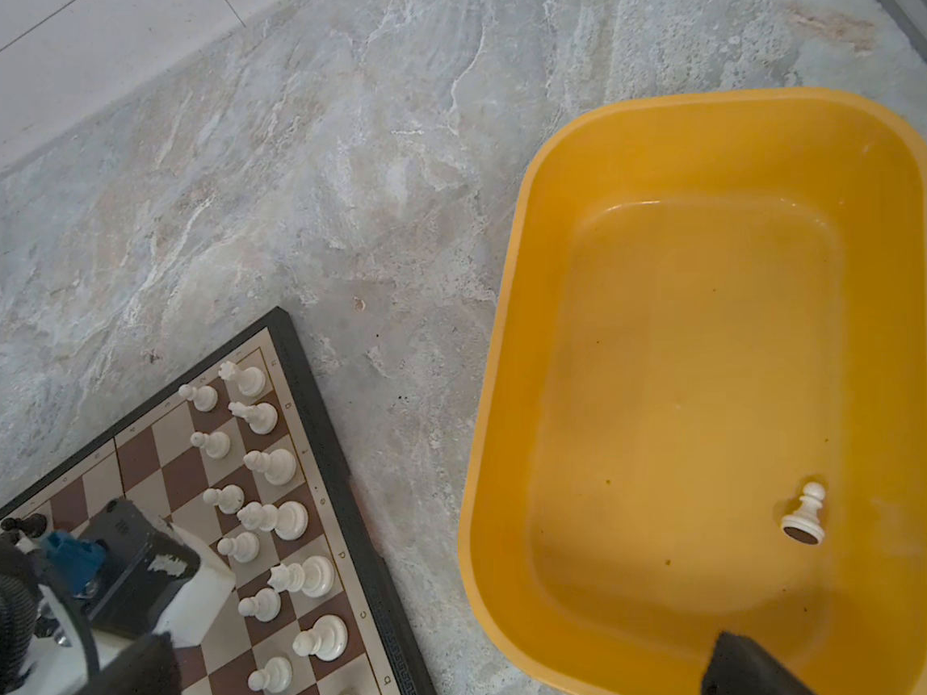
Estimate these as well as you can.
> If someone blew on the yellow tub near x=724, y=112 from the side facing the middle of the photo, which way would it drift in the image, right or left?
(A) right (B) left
A
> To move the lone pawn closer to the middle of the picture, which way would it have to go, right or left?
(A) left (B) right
A
